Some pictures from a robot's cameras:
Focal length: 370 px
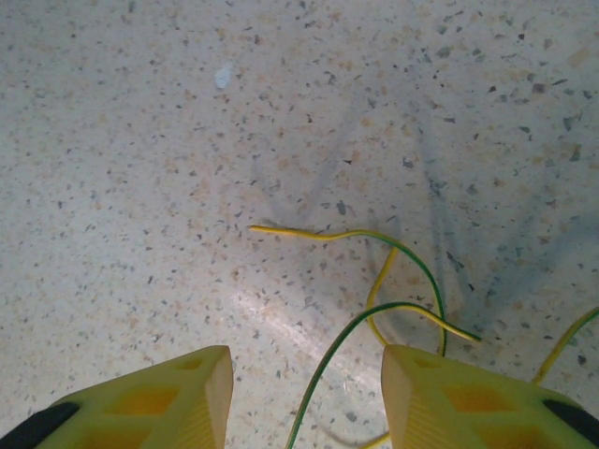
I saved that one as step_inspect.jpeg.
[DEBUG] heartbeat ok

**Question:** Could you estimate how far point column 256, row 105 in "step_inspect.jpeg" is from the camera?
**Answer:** 14.0 cm

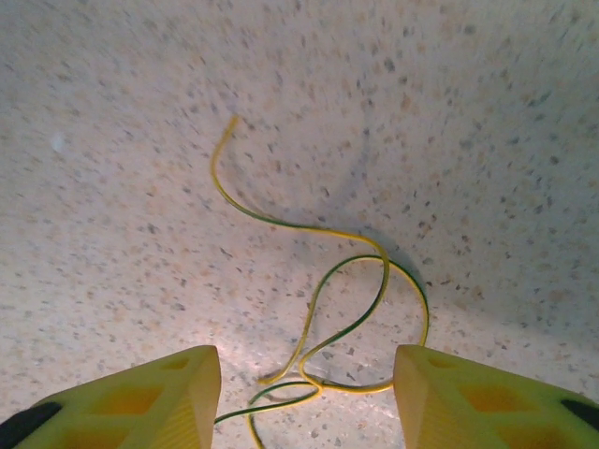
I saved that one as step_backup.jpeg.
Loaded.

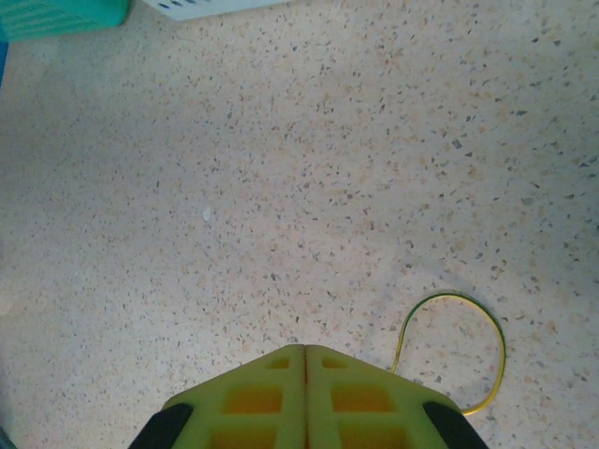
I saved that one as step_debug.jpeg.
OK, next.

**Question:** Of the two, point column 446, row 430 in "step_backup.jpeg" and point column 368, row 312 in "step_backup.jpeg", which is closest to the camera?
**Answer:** point column 446, row 430 in "step_backup.jpeg"

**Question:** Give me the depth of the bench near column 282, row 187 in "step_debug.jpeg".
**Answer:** 22.4 cm

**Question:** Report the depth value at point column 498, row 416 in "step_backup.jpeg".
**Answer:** 5.9 cm

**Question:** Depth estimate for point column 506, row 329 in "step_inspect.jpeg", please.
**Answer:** 10.8 cm

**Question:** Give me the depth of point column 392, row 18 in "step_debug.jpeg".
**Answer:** 19.5 cm

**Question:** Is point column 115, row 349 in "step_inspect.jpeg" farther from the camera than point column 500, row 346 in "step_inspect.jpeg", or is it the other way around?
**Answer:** point column 115, row 349 in "step_inspect.jpeg"

